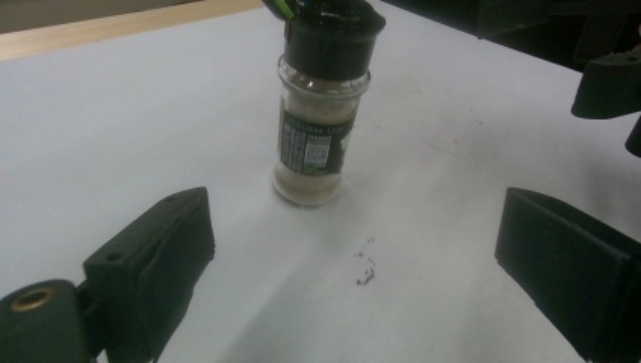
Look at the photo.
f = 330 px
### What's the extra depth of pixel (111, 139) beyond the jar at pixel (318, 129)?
5.7 centimeters

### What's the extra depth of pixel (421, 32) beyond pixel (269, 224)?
26.7 centimeters

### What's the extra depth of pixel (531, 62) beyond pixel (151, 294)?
36.3 centimeters

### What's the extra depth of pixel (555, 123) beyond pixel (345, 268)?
14.8 centimeters

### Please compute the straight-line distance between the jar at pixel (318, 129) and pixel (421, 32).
37.3 centimeters

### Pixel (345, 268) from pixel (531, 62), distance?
42.2 centimeters

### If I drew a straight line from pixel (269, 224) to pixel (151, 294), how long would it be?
11.5 centimeters

